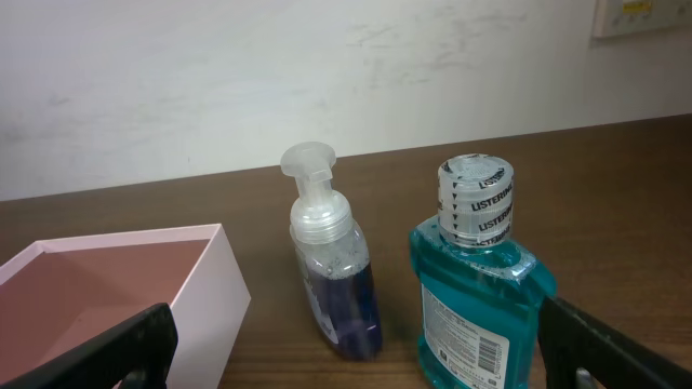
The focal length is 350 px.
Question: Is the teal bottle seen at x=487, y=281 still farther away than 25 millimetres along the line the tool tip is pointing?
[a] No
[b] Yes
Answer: b

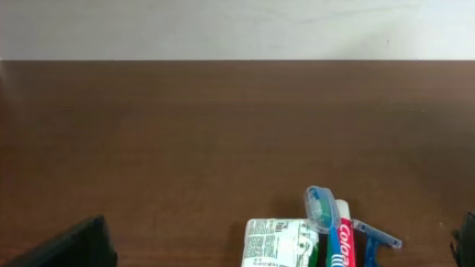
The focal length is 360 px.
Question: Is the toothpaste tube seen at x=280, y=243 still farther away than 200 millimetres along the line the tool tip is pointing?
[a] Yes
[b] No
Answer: b

